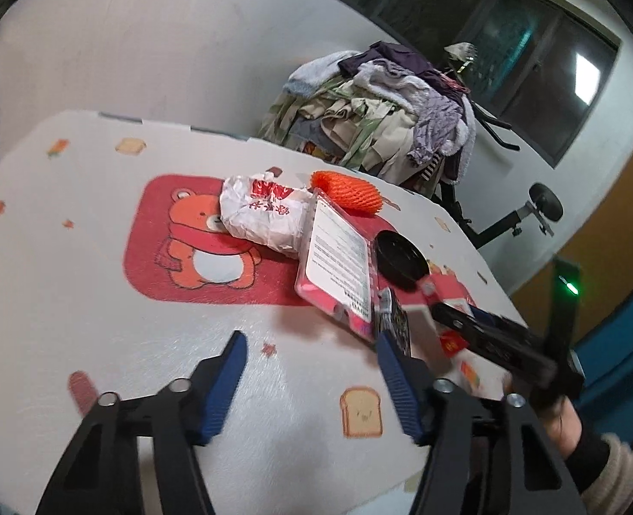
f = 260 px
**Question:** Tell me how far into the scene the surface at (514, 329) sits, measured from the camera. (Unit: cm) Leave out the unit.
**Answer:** 21.3

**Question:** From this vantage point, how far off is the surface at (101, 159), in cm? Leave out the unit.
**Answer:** 23.2

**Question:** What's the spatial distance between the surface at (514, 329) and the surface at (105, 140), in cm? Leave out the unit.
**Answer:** 56.0

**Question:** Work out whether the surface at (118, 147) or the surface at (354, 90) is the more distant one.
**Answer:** surface at (354, 90)

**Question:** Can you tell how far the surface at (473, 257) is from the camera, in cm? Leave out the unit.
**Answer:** 57.2

